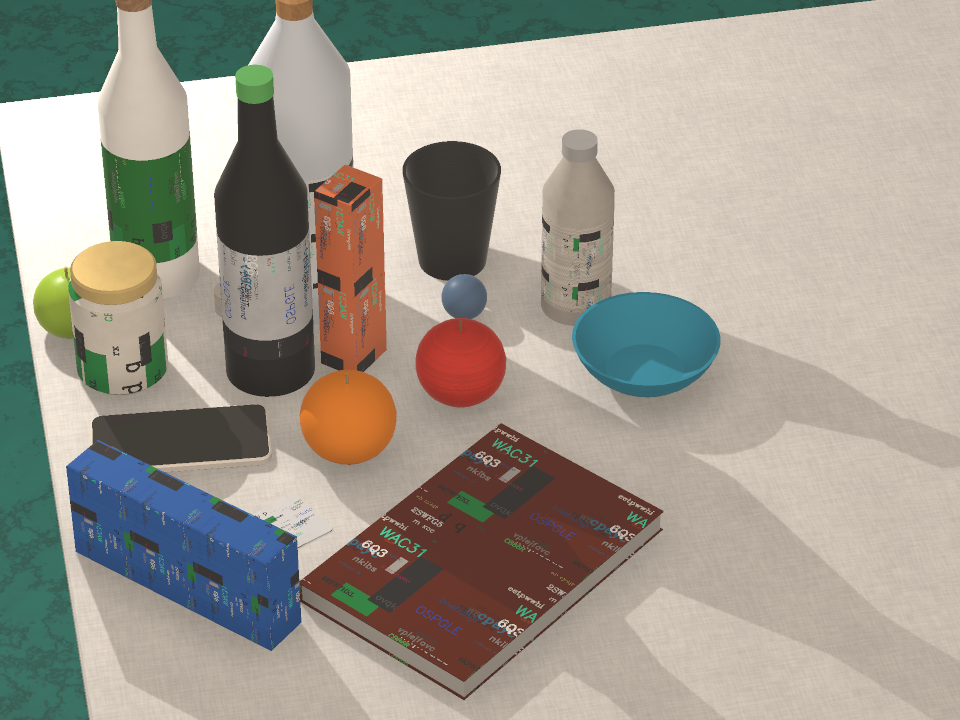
* **deeper object, the spot at pixel (358, 84) vs the box @ (185, 544):** The spot at pixel (358, 84)
* **the book @ (481, 559) depth:** 8.1 feet
* **distance the cup @ (451, 206) to the bowl @ (646, 343):** 0.7 feet
